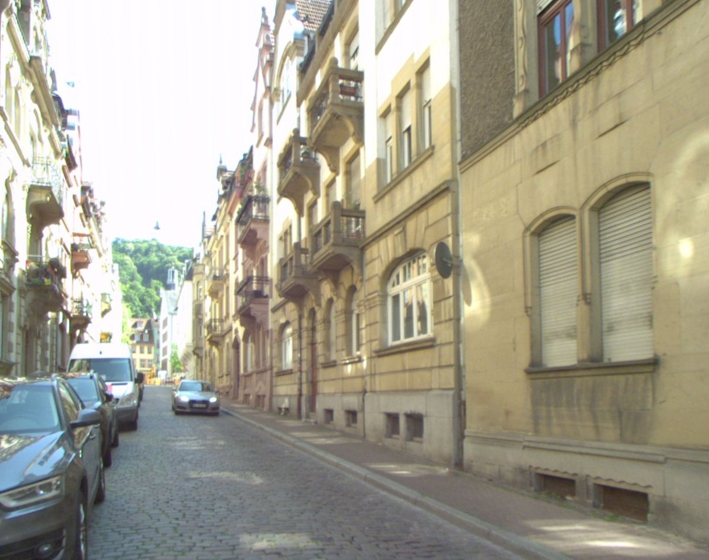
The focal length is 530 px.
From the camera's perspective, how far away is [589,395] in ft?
20.4

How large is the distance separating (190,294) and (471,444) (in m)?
54.7

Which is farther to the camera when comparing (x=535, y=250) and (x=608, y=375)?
(x=535, y=250)

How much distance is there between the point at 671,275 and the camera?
550cm

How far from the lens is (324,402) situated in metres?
15.1

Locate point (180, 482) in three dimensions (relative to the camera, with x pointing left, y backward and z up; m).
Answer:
(2.74, -7.70, -3.16)

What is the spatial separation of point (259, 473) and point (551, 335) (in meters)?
5.12

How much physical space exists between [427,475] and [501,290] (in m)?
3.06

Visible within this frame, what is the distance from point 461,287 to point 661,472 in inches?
175

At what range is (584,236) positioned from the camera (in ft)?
21.8

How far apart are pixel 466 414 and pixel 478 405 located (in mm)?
413

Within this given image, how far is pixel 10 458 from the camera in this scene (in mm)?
3579

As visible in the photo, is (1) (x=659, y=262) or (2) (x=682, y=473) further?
(1) (x=659, y=262)

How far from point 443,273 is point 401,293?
9.06ft

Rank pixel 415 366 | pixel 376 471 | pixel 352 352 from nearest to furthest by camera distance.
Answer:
pixel 376 471
pixel 415 366
pixel 352 352

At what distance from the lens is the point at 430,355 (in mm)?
9574

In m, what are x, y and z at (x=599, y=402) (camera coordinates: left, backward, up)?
(-2.69, -6.04, -1.39)

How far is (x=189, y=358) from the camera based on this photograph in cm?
6786

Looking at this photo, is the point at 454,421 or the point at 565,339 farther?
the point at 454,421

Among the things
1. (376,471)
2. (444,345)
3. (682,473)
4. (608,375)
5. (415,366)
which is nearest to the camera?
(682,473)

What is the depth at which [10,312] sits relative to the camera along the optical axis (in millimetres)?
15687

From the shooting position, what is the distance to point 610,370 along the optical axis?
6229 millimetres

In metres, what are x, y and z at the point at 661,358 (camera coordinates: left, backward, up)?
(-2.97, -5.45, -0.80)
